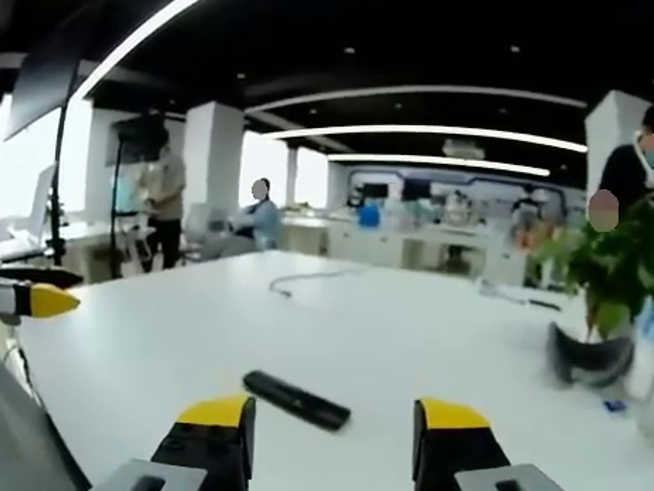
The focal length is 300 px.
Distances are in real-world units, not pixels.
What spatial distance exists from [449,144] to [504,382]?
4.47 meters

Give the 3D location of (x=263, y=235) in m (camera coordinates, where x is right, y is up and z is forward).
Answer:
(-0.563, 0.089, 2.638)

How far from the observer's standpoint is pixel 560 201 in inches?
134.43

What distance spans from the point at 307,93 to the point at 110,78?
2566 mm

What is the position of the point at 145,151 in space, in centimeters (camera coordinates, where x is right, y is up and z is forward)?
(-113.3, 59.5, 157.1)

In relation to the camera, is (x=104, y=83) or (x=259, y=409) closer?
(x=259, y=409)

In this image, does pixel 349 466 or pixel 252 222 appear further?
pixel 252 222

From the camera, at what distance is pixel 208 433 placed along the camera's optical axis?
2.98 inches

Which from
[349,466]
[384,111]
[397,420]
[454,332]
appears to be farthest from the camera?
[384,111]

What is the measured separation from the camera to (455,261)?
3.77 metres

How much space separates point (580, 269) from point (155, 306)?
2.900 ft

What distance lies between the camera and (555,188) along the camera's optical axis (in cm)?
354.2

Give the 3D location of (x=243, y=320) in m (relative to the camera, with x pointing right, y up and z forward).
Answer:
(-0.169, -0.152, 0.581)

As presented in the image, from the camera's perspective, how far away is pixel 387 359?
462mm

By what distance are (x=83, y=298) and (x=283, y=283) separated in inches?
22.73

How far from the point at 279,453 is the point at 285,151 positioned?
475.9cm

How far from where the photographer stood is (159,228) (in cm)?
221.1

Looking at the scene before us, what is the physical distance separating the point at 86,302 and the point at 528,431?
0.89 meters

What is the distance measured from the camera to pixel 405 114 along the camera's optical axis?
388.2cm

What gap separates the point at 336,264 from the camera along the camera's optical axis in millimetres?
1206

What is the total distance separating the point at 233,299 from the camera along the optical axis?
70.6cm

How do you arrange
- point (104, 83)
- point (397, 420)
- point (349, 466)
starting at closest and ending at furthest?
1. point (349, 466)
2. point (397, 420)
3. point (104, 83)

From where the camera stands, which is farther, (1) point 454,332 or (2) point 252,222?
(2) point 252,222
